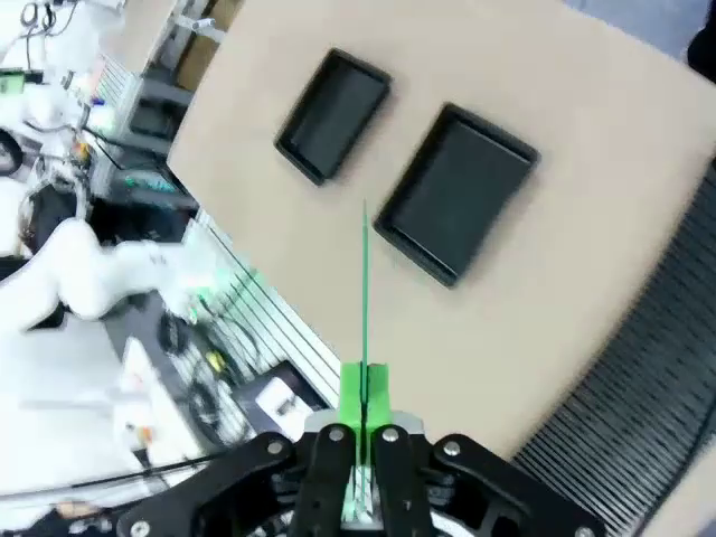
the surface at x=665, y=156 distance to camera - 0.33 m
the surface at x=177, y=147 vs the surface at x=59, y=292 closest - The surface at x=59, y=292
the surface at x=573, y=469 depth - 0.37 m
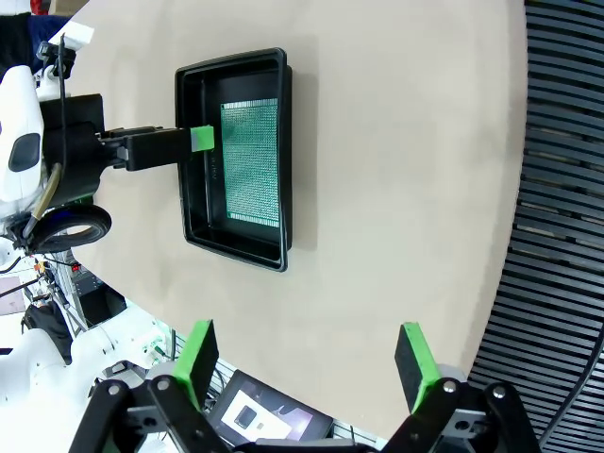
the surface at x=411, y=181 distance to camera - 0.24 m
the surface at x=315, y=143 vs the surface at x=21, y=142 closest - The surface at x=21, y=142
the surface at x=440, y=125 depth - 0.21 m
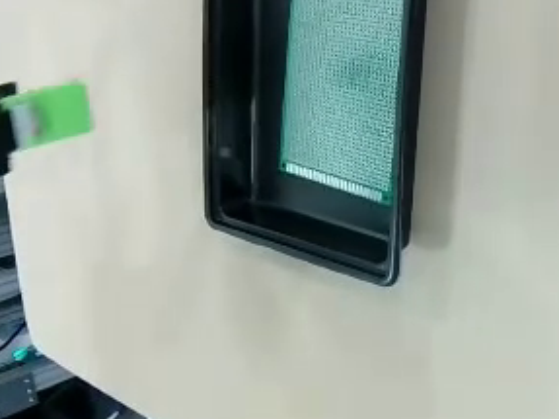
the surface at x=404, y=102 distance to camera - 0.30 m
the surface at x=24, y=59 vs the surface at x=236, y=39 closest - The surface at x=236, y=39
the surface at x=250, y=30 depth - 0.39 m
